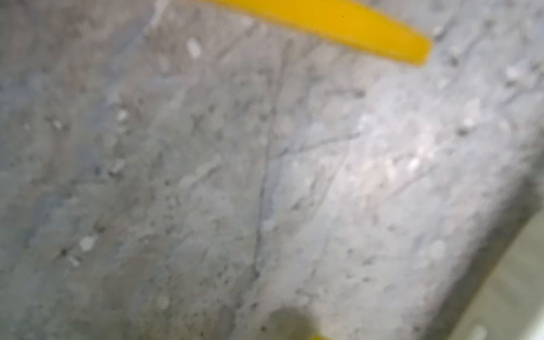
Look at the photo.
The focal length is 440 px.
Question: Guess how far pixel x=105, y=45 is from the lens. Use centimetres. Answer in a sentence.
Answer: Looking through the camera, pixel x=105, y=45 is about 6.2 centimetres away.

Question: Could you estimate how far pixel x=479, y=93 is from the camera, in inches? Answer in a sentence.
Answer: The range from the camera to pixel x=479, y=93 is 2.9 inches.

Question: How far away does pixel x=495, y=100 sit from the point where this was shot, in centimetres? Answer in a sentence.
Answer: From the lens, pixel x=495, y=100 is about 7.3 centimetres away.

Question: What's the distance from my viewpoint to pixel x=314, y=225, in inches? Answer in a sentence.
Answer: The estimated depth of pixel x=314, y=225 from the camera is 2.9 inches.

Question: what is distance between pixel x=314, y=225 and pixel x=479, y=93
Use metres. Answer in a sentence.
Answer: Between pixel x=314, y=225 and pixel x=479, y=93, the distance is 0.030 metres.

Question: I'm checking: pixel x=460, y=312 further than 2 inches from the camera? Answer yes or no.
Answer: yes

